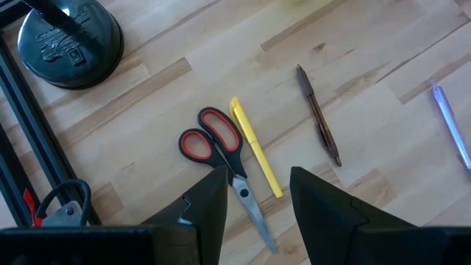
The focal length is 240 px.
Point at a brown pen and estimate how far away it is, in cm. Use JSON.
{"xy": [319, 116], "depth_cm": 30.7}
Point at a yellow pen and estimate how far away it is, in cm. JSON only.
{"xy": [262, 158], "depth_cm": 29.7}
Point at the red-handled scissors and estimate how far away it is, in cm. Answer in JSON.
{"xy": [232, 157], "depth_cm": 29.7}
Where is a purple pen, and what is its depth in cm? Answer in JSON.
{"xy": [450, 126], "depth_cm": 30.2}
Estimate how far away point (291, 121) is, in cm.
31.1
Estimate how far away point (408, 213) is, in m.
0.29
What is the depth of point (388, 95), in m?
0.31
